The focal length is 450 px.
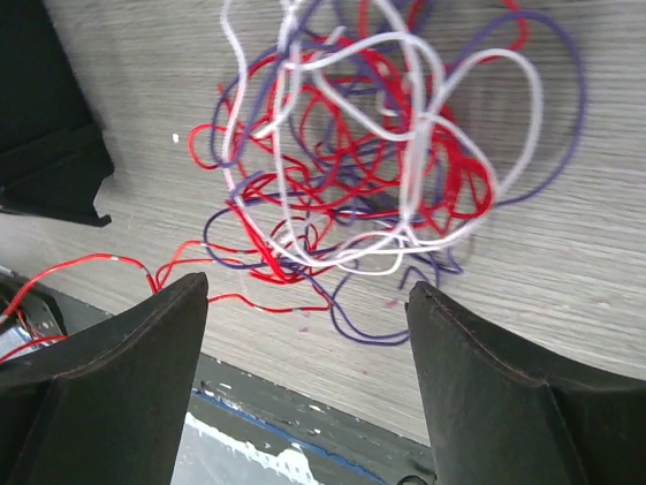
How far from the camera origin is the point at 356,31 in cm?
17.1

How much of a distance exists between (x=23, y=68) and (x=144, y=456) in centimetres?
23.2

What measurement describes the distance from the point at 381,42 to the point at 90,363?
0.462 ft

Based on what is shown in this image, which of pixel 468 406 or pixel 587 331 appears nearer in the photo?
pixel 468 406

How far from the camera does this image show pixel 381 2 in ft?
0.511

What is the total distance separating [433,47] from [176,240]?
0.210 meters

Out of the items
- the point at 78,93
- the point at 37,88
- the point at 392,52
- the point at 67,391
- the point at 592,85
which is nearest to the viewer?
the point at 67,391

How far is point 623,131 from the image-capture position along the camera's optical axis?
147 millimetres

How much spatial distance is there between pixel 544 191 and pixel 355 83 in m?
0.085

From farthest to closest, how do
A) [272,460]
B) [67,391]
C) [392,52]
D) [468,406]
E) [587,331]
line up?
[272,460] → [587,331] → [392,52] → [468,406] → [67,391]

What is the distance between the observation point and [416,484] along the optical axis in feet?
1.005

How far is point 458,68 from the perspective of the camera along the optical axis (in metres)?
0.158

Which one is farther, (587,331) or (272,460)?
(272,460)

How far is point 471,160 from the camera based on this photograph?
174 millimetres

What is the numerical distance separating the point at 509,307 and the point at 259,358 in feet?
0.624

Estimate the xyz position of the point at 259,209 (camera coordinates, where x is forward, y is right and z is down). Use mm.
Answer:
(248, -35, -19)

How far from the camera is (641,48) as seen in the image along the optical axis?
0.439 ft

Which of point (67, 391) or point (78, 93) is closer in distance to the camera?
point (67, 391)

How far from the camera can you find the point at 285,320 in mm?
292

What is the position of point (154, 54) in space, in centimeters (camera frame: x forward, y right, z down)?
(22.5, -8.6, -9.6)

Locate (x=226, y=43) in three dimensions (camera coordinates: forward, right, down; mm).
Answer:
(201, -44, -91)

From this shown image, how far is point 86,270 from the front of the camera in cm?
39.5

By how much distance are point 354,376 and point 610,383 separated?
0.763ft
